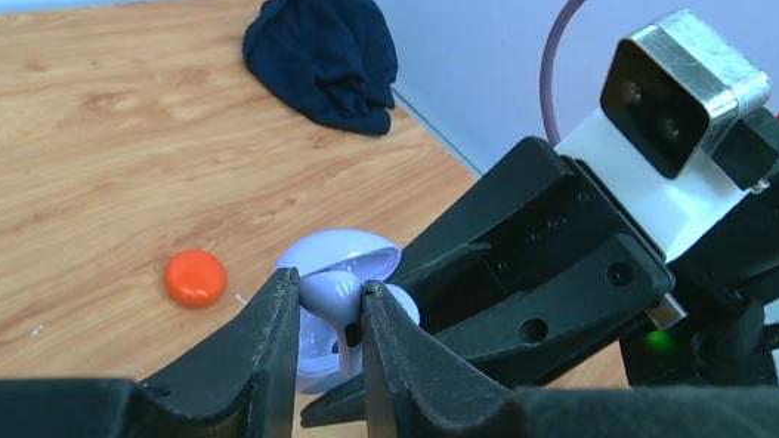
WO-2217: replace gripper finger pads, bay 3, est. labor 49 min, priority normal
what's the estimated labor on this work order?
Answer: 49 min
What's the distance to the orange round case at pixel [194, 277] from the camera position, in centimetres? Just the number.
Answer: 45.3
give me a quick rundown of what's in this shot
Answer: Gripper fingers at the bottom edge are holding a pale lavender spoon-like piece in front of an open case of a similar color. A second black robot gripper with a camera module reaches in from the right, next to the case. Behind them on the wood-grain table are a round orange-red object and a crumpled dark navy cloth.
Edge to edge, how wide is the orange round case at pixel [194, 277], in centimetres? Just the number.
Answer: 4.8
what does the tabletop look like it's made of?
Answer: Wood or wood-look laminate
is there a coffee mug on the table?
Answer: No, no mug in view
